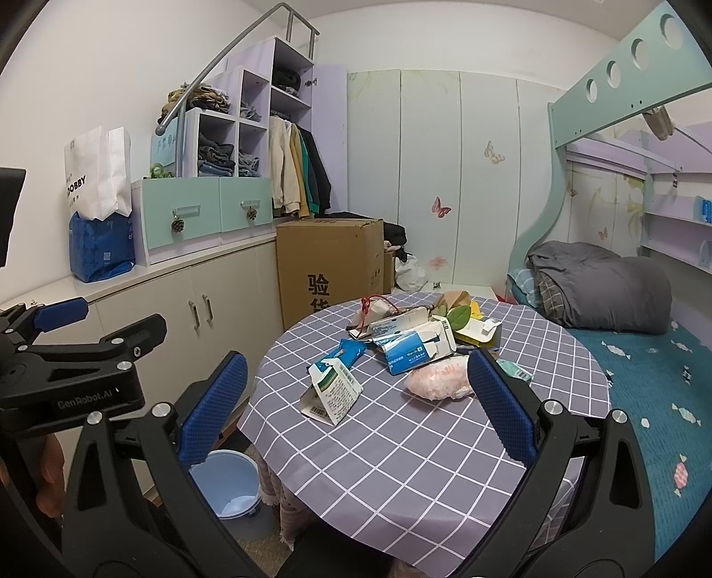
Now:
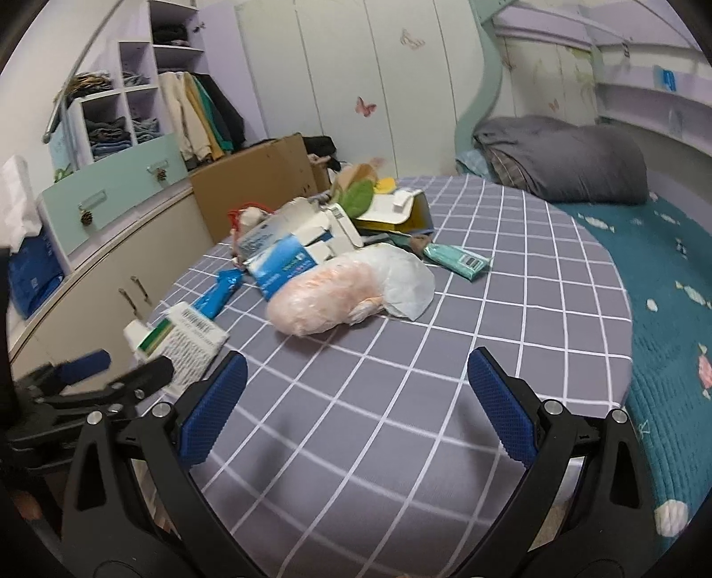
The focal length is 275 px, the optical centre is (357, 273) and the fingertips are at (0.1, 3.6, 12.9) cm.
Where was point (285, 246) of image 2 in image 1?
[410, 339]
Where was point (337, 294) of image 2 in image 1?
[454, 380]
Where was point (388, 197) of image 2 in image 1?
[480, 322]
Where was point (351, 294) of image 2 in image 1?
[460, 382]
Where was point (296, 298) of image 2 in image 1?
[434, 378]
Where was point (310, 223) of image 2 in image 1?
[428, 327]
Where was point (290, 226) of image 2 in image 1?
[410, 325]
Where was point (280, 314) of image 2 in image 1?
[424, 385]
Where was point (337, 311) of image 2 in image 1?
[452, 390]
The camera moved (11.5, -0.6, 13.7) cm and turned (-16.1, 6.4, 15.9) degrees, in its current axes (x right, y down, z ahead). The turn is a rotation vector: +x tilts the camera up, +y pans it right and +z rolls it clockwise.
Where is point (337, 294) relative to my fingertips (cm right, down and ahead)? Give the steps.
In image 1: (454, 380)
Lens distortion: too large to triangulate
Depth ≈ 19.2 cm
Right of the camera = (x - centre x) * depth / focal length = (337 - 357) * 19.2 / 275 = -1.4 cm
Down from the camera = (y - centre y) * depth / focal length = (294 - 273) * 19.2 / 275 = 1.5 cm
Offset = (right, down, depth) - fingertips = (-1.4, 1.5, 19.2) - (0.1, 3.6, 12.9) = (-1.5, -2.1, 6.3) cm
Is that point where the fingertips would close? no
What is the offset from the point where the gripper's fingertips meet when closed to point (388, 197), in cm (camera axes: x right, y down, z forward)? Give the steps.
In image 1: (480, 322)
Lens distortion: too large to triangulate
Depth ≈ 28.7 cm
Right of the camera ≈ 3.3 cm
Down from the camera ≈ -8.2 cm
Offset = (right, down, depth) - fingertips = (3.3, -8.2, 28.7) - (0.1, 3.6, 12.9) = (3.2, -11.8, 15.8) cm
Is that point where the fingertips would close? no
